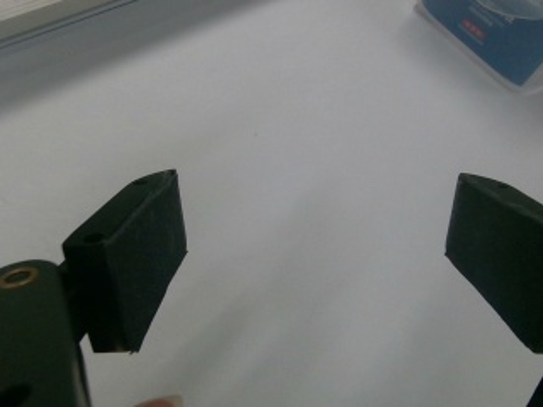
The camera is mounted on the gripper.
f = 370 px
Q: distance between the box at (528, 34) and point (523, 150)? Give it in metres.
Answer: About 0.080 m
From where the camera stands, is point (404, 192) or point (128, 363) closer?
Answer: Point (128, 363)
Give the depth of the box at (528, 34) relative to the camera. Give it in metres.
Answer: About 0.232 m
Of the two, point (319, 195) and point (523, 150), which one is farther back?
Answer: Point (523, 150)
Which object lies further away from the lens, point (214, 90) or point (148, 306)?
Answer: Point (214, 90)
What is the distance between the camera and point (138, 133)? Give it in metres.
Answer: About 0.193 m
